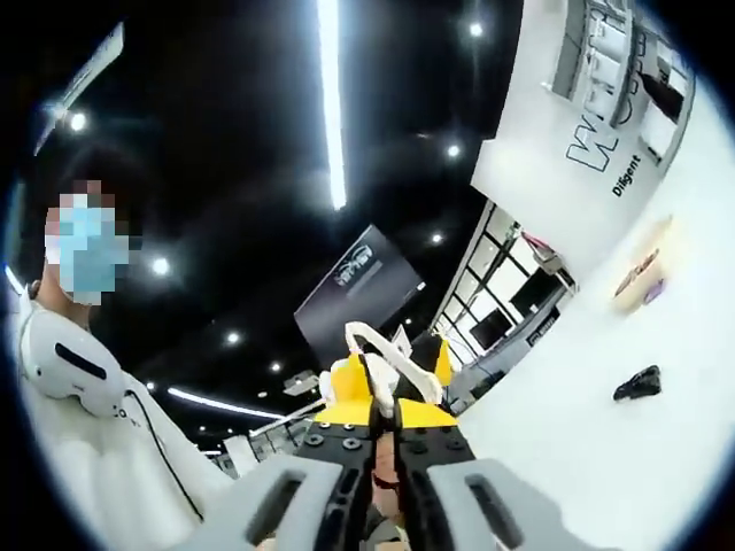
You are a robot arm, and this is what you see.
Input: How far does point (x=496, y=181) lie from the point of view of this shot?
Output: 2.59 metres
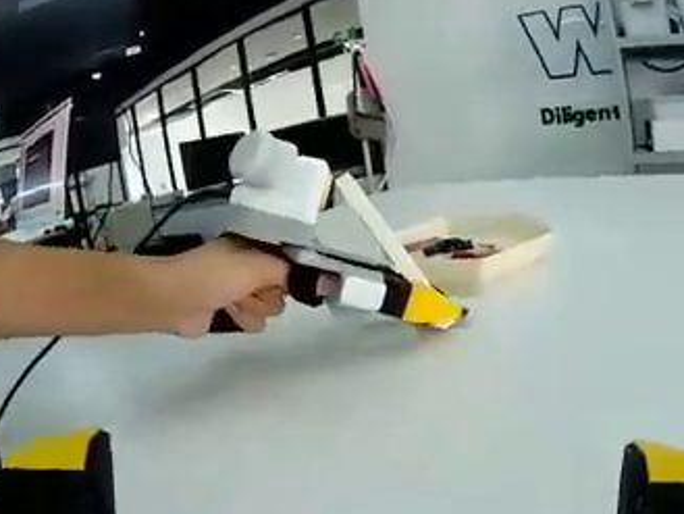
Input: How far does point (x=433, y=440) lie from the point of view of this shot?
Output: 0.21 metres
